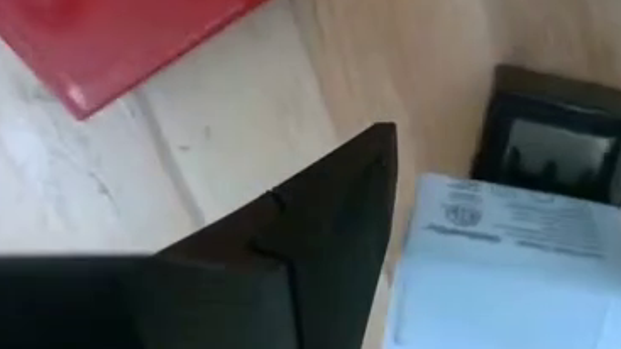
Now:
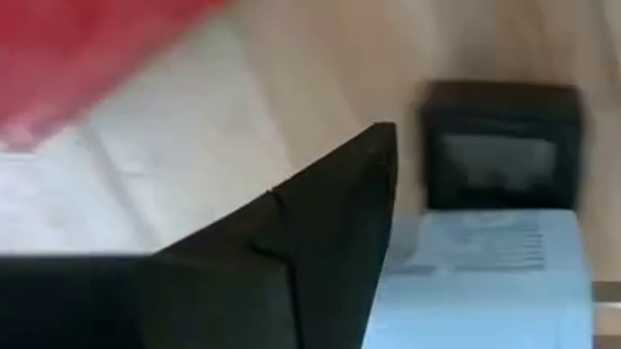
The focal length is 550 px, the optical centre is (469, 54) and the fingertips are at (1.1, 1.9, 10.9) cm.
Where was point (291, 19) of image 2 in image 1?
[351, 7]
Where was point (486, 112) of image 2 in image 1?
[542, 102]
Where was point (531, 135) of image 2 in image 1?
[580, 128]
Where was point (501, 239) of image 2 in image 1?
[559, 223]
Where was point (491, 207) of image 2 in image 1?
[543, 190]
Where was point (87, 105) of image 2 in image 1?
[143, 80]
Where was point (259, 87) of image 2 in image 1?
[312, 69]
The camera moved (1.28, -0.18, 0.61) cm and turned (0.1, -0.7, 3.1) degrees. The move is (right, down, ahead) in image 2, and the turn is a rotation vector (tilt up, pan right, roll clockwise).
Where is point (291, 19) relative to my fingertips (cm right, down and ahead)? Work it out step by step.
Same point in image 1: (351, 7)
Lens distortion: small
Without the rotation = (351, 7) rotated by (-0.1, 0.7, -3.1) degrees = (356, 14)
Parallax in x = 356 - 291 = 65 px
Pixels from centre = 356 - 469 = -113 px
Depth = (focal length · move right - pixels from centre · move ahead) / parallax = (550 · 1.28 - (-113) · 0.61) / 65 = (704 - (-68.93)) / 65 = 772.93 / 65 = 11.9 cm
Right of the camera = (x - centre x) · depth / focal length = (291 - 469) · 11.9 / 550 = -3.9 cm
Down from the camera = (y - centre y) · depth / focal length = (19 - 54) · 11.9 / 550 = -0.8 cm
Offset = (right, down, depth) - fingertips = (-3.9, -0.8, 11.9) - (1.1, 1.9, 10.9) = (-5.0, -2.7, 1.0) cm
Between the fingers? no
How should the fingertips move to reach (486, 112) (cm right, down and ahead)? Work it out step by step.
Same point in image 1: (542, 102)
Lens distortion: small
Without the rotation = (542, 102) rotated by (-0.1, 0.7, -3.1) degrees = (551, 99)
Parallax in x = 551 - 486 = 65 px
Pixels from centre = 551 - 469 = 82 px
Depth = (focal length · move right - pixels from centre · move ahead) / parallax = (550 · 1.28 - 82 · 0.61) / 65 = (704 - 50.02) / 65 = 653.98 / 65 = 10.1 cm
Right of the camera = (x - centre x) · depth / focal length = (486 - 469) · 10.1 / 550 = 0.3 cm
Down from the camera = (y - centre y) · depth / focal length = (112 - 54) · 10.1 / 550 = 1.1 cm
Offset = (right, down, depth) - fingertips = (0.3, 1.1, 10.1) - (1.1, 1.9, 10.9) = (-0.8, -0.8, -0.8) cm
Between the fingers? maybe
